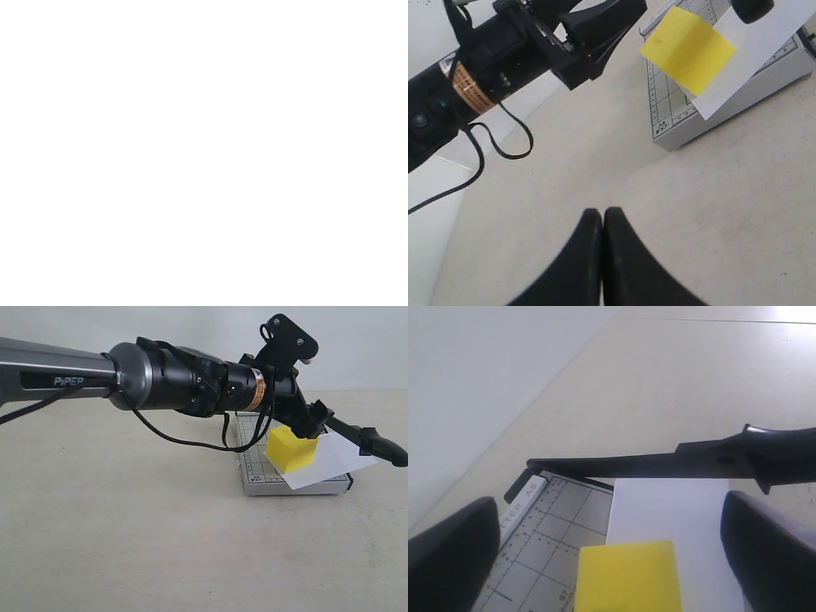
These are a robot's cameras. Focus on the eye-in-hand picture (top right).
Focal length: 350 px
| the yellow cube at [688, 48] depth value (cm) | 34.8 |
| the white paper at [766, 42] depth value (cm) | 33.7 |
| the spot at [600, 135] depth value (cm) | 59.8 |
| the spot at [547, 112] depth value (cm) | 84.9 |
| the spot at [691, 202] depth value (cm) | 38.4 |
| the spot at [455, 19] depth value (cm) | 27.2 |
